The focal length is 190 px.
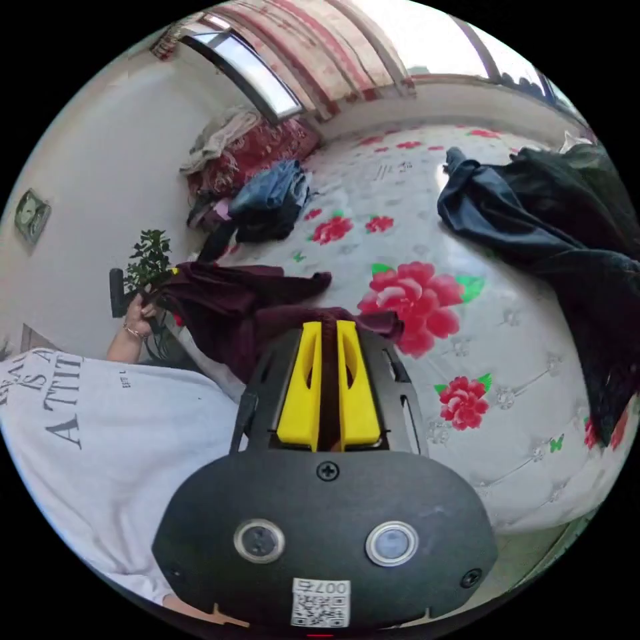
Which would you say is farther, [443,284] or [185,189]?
[185,189]

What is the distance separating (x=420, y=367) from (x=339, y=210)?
58.2 cm

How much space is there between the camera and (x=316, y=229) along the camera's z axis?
602 millimetres

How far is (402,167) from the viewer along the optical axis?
562 mm

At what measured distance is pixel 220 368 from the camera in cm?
52.3

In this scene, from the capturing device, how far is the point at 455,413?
220 millimetres

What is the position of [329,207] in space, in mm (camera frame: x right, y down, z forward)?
(33, -454, 638)

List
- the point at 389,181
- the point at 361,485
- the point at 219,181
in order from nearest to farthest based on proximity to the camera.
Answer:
the point at 361,485
the point at 389,181
the point at 219,181

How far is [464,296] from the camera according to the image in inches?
11.16

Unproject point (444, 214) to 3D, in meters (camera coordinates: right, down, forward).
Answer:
(0.298, -0.268, 0.348)

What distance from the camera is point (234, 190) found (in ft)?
3.130

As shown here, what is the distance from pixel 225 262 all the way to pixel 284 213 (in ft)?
1.431

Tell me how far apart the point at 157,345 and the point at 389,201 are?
1.713 metres

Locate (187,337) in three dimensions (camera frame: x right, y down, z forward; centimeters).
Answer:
(-62.6, 5.8, 74.3)

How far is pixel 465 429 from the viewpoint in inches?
7.93

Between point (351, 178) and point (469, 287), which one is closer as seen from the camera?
point (469, 287)

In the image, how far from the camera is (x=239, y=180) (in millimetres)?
912

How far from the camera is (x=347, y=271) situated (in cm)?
44.6

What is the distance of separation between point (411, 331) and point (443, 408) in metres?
0.141

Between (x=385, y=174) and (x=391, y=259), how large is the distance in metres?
0.506

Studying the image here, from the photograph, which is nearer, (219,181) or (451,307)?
(451,307)

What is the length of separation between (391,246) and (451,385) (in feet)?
1.098

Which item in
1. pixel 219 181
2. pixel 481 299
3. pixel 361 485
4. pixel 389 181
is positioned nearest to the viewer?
pixel 361 485
